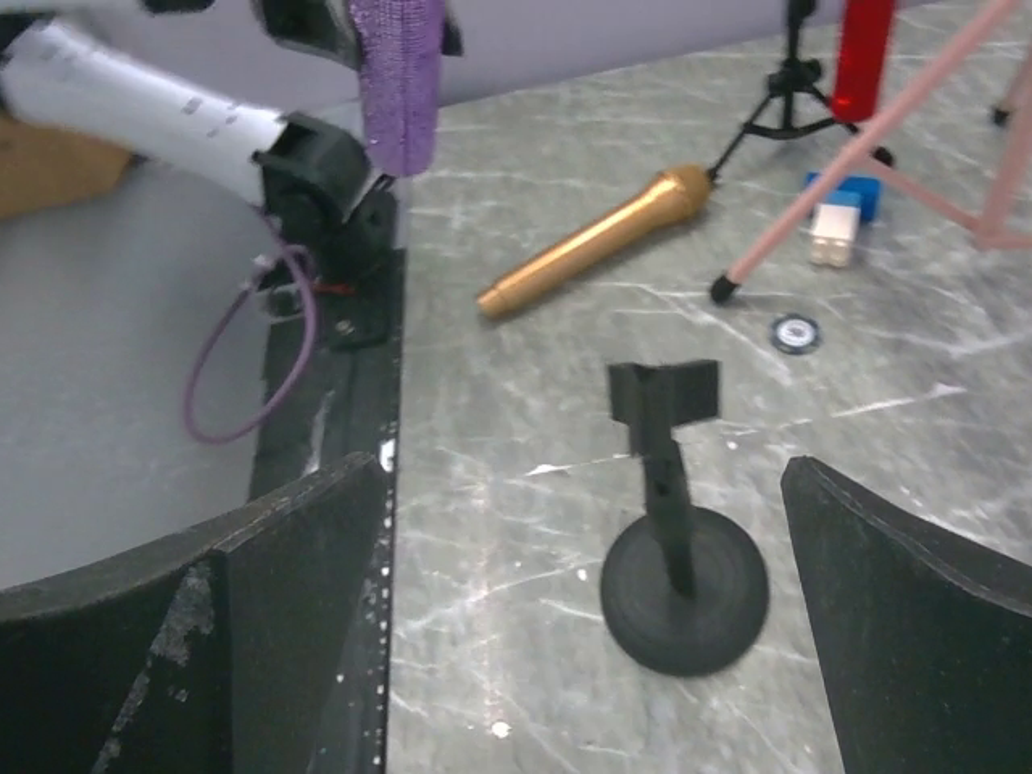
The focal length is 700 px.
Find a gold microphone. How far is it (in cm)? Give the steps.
Position in the image: (671, 200)
Edges: (477, 301), (707, 177)
Size in pixels = sqrt((707 - 477)^2 + (301 - 177)^2) = 261 px
Physical size: about 23.3 cm
Distance from the camera = focal length * physical size / size in pixels = 700 * 23.3 / 261 = 62.5 cm
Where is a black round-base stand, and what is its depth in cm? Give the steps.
Position in the image: (686, 636)
Edges: (604, 610), (767, 577)
Size in pixels = sqrt((767 - 604)^2 + (610 - 577)^2) = 166 px
Physical size: about 10.6 cm
Distance from the camera = focal length * physical size / size in pixels = 700 * 10.6 / 166 = 44.7 cm
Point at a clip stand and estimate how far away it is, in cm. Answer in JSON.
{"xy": [686, 576], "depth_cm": 41.6}
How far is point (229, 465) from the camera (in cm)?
56.5
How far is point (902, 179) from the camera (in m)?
0.506
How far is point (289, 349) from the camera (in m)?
0.627
